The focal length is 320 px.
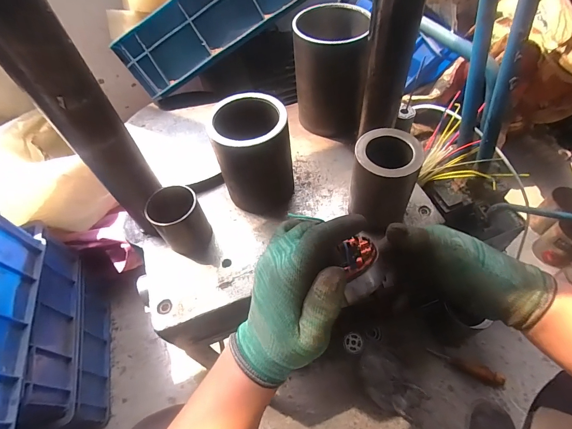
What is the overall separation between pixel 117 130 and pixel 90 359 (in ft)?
2.224

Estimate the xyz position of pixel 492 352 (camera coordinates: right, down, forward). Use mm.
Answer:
(523, 348, 785)

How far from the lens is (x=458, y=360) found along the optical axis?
76.8 cm

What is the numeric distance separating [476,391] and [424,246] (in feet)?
2.263

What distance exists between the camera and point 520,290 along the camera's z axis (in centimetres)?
26.4

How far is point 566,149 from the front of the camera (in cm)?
114.6

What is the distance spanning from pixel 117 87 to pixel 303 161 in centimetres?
65.1

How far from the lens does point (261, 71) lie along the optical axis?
2.585 ft

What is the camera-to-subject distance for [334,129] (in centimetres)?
60.6

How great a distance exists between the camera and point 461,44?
582mm

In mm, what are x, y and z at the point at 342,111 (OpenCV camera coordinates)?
(104, -186, 577)

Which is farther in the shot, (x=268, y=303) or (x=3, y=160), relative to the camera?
(x=3, y=160)

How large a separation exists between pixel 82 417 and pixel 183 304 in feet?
1.721

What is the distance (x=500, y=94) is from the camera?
19.05 inches

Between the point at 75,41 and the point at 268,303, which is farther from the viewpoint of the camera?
the point at 75,41

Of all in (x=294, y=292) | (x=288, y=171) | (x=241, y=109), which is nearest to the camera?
(x=294, y=292)

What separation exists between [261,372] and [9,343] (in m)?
0.567

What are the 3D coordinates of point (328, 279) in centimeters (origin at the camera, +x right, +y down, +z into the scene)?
(3.2, 4.9, 24.1)

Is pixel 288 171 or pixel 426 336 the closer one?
pixel 288 171

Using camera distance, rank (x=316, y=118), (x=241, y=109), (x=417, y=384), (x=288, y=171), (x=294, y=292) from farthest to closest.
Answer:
(x=417, y=384) → (x=316, y=118) → (x=288, y=171) → (x=241, y=109) → (x=294, y=292)

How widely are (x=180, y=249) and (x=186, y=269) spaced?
1.26 inches

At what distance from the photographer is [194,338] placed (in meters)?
0.516

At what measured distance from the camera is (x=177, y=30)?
0.615 m
